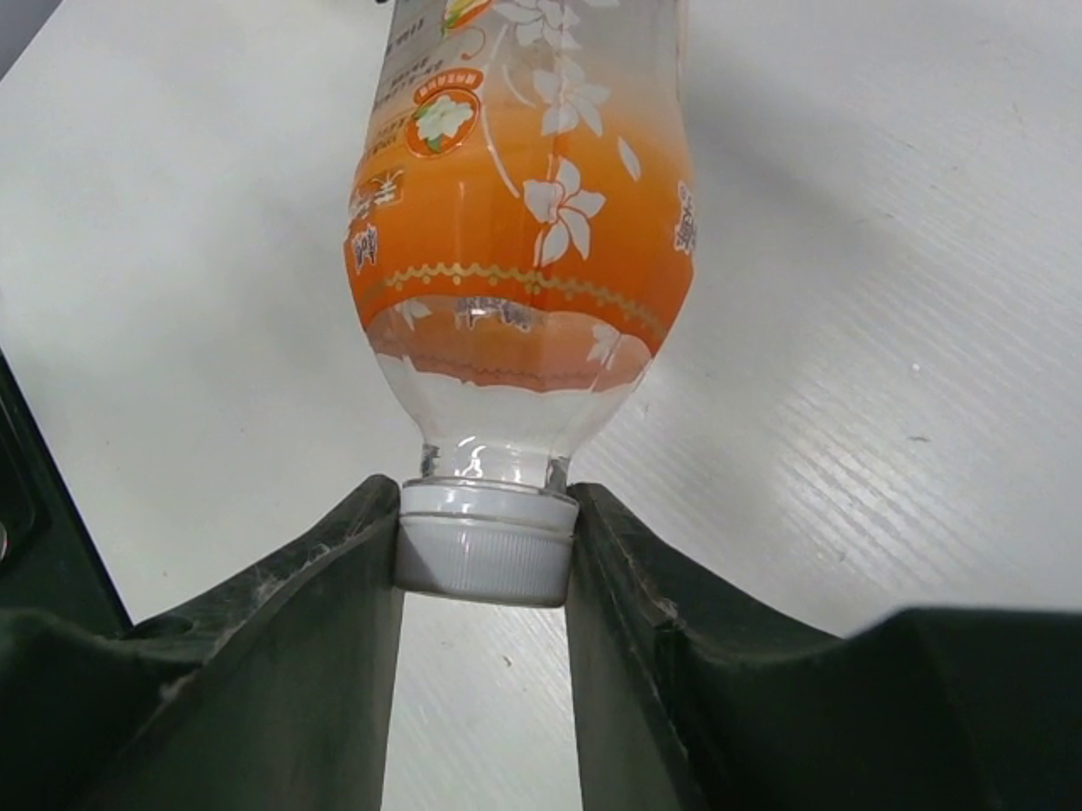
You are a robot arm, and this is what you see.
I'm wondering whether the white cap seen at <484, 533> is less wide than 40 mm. yes
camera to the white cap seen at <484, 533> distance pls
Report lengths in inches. Roughly 4.5 in from the viewpoint.
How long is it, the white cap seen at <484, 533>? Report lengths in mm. Looks like 28 mm.
